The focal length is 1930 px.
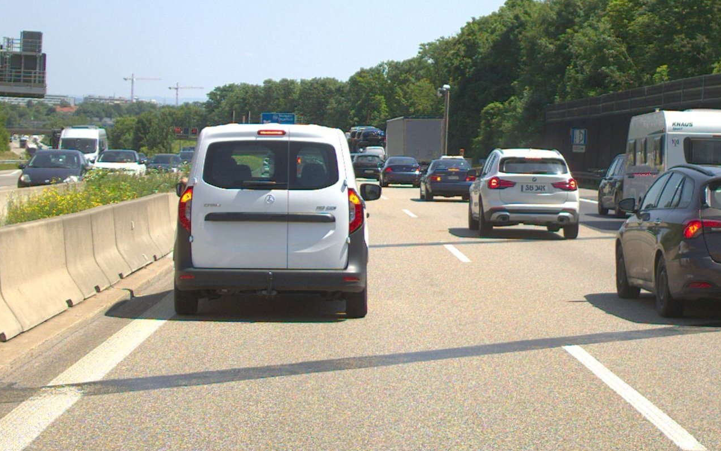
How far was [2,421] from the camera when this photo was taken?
1079 cm

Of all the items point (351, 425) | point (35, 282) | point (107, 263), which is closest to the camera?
point (351, 425)

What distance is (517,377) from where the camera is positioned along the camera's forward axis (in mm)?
13395

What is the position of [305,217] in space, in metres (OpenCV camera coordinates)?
(-0.47, -0.07, 16.77)

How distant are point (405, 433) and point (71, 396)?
247 cm

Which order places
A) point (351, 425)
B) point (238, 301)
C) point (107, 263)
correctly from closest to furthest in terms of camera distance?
point (351, 425), point (238, 301), point (107, 263)

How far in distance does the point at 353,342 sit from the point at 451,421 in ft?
15.7

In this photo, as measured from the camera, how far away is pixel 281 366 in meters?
13.9

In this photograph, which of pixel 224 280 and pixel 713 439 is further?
pixel 224 280

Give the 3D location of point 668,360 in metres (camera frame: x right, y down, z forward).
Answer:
(2.36, 1.02, 14.79)

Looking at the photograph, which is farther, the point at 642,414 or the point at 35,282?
the point at 35,282

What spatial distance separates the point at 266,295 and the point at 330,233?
767 millimetres

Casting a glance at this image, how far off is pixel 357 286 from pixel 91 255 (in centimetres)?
372

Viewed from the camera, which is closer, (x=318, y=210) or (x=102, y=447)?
(x=102, y=447)

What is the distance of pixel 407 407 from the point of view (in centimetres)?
1169

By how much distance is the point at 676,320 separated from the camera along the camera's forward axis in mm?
18262

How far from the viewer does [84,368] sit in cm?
1348

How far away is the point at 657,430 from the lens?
10768 mm

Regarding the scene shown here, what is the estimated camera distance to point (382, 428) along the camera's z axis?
10780mm

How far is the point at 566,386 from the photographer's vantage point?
12.8 metres

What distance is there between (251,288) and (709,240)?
4148 millimetres

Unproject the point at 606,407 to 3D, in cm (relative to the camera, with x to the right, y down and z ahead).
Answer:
(150, 110, 1175)

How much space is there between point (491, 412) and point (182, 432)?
1958mm
